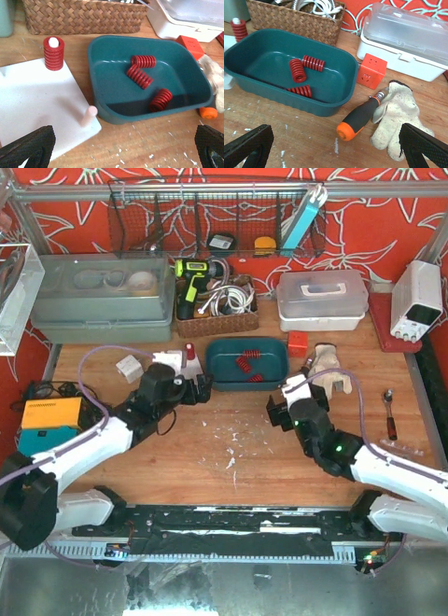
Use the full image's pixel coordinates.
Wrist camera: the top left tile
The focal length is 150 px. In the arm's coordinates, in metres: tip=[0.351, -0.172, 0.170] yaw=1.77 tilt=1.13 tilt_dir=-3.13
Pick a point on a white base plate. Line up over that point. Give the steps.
White base plate: pixel (33, 98)
Where the gripper would land: (87, 164)
Error right in the picture ≈ -0.096 m
Error up in the picture ≈ 0.082 m
Picture right, in the arm's axes = (cos(yaw), sin(yaw)) = (cos(1.77), sin(1.77)) = (-0.198, 0.980)
Picture up, in the arm's axes = (-sin(yaw), cos(yaw)) = (-0.980, -0.198)
Move = error right × picture right + error up × picture up = -0.096 × (-0.198, 0.980) + 0.082 × (-0.980, -0.198) = (-0.061, -0.110) m
New position = tip + move = (0.351, -0.172) + (-0.061, -0.110) = (0.290, -0.282) m
Length of the move = √((-0.061)² + (-0.110)²) = 0.126 m
Lined up to begin with (within 0.02 m)? 0.126 ≥ 0.02, so no
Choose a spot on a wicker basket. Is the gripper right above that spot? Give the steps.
Wicker basket: pixel (82, 14)
Where the gripper would land: (87, 164)
Error right in the picture ≈ -0.058 m
Error up in the picture ≈ 0.249 m
Picture right, in the arm's axes = (cos(yaw), sin(yaw)) = (cos(1.77), sin(1.77)) = (-0.198, 0.980)
Picture up, in the arm's axes = (-sin(yaw), cos(yaw)) = (-0.980, -0.198)
Move = error right × picture right + error up × picture up = -0.058 × (-0.198, 0.980) + 0.249 × (-0.980, -0.198) = (-0.233, -0.106) m
New position = tip + move = (0.351, -0.172) + (-0.233, -0.106) = (0.118, -0.278) m
Length of the move = √((-0.233)² + (-0.106)²) = 0.256 m
Lined up (within 0.02 m)? 0.256 ≥ 0.02, so no
